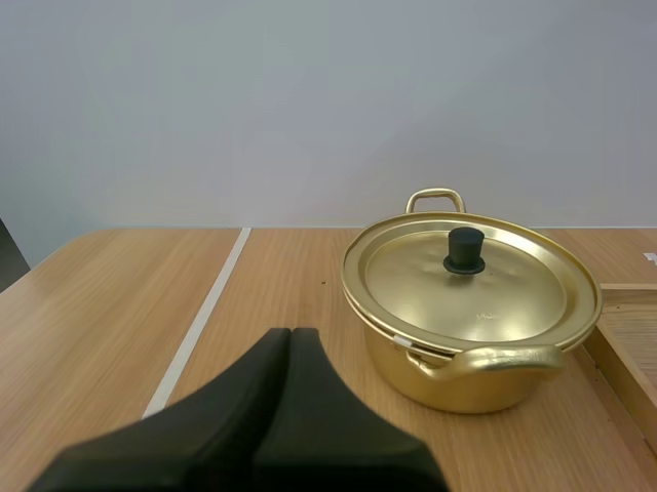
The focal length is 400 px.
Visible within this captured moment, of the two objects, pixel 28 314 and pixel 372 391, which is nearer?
pixel 372 391

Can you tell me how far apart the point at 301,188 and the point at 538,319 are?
30.7 cm

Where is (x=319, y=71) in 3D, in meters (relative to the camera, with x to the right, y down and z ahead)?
(-0.016, -0.175, 0.400)

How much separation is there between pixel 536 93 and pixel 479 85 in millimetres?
58

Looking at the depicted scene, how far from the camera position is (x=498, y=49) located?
379 mm

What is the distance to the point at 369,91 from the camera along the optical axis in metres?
0.41

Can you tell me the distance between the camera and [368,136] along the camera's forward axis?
0.43 meters

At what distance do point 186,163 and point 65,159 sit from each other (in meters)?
0.15

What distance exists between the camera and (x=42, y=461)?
240 millimetres

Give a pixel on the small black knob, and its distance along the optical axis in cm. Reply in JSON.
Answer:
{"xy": [464, 249], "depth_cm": 26.0}

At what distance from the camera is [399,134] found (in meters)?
0.43

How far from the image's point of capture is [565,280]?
268mm

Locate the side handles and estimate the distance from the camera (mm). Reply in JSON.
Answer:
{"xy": [500, 361], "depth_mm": 202}

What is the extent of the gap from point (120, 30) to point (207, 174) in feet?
0.54

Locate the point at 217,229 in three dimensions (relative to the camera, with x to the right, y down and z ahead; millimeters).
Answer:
(-150, -20, 506)

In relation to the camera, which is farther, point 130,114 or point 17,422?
point 130,114

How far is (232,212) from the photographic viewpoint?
19.53 inches

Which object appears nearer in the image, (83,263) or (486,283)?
(486,283)

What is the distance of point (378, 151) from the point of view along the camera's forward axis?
44.2 cm
